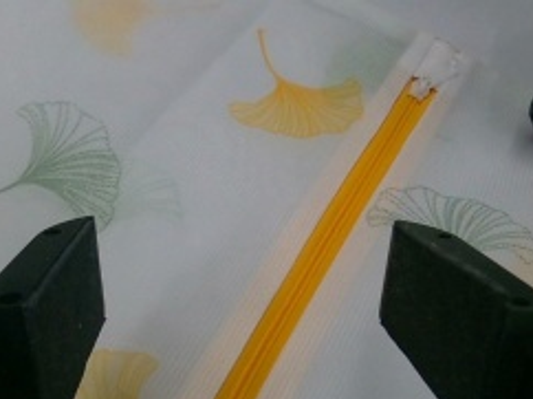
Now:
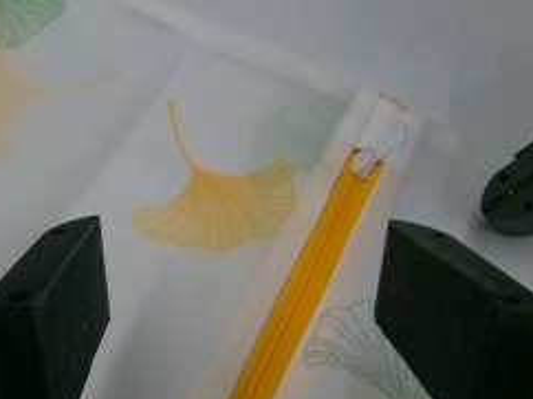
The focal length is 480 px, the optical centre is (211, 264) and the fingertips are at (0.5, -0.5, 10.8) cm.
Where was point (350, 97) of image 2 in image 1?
[410, 38]
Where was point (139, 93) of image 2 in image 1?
[235, 21]
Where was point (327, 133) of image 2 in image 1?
[389, 63]
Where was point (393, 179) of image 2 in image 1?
[444, 103]
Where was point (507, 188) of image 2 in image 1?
out of view
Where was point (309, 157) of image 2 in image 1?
[374, 80]
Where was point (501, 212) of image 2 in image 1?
out of view
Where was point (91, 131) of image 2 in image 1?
[195, 44]
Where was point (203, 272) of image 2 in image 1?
[286, 153]
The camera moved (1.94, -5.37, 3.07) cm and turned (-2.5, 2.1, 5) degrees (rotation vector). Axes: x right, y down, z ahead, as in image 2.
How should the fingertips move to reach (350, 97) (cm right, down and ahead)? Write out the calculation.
Same point in image 1: (410, 38)
Lens distortion: small
Corrected for the turn = (410, 38) rotated by (2.5, -2.1, -5) degrees = (373, -1)
Disparity in y = -1 − 97 = -98 px
Pixels from centre = -1 − 264 = -265 px
Depth = (focal length × move down − pixels from centre × move ahead) ÷ disparity = (480 × (-5.37) − (-265) × 3.07) ÷ (-98) = (-2577.6 − (-813.55)) ÷ (-98) = -1764.05 ÷ (-98) = 18.0 cm
Right of the camera = (x − centre x) × depth ÷ focal length = (350 − 211) × 18.0 ÷ 480 = 5.2 cm
Down from the camera = (y − centre y) × depth ÷ focal length = (97 − 264) × 18.0 ÷ 480 = -6.3 cm
Offset = (right, down, depth) − fingertips = (5.2, -6.3, 18.0) − (0.5, -0.5, 10.8) = (4.7, -5.8, 7.2) cm
Would the fingertips close on that exact spot? no
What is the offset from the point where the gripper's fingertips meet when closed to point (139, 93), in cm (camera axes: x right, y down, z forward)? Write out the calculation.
Same point in image 1: (235, 21)
Lens distortion: small
Corrected for the turn = (235, 21) rotated by (2.5, -2.1, -5) degrees = (195, -6)
Disparity in y = -6 − 93 = -99 px
Pixels from centre = -6 − 264 = -270 px
Depth = (focal length × move down − pixels from centre × move ahead) ÷ disparity = (480 × (-5.37) − (-270) × 3.07) ÷ (-99) = (-2577.6 − (-828.9)) ÷ (-99) = -1748.7 ÷ (-99) = 17.7 cm
Right of the camera = (x − centre x) × depth ÷ focal length = (139 − 211) × 17.7 ÷ 480 = -2.7 cm
Down from the camera = (y − centre y) × depth ÷ focal length = (93 − 264) × 17.7 ÷ 480 = -6.3 cm
Offset = (right, down, depth) − fingertips = (-2.7, -6.3, 17.7) − (0.5, -0.5, 10.8) = (-3.2, -5.8, 6.9) cm
Would the fingertips close on that exact spot? no
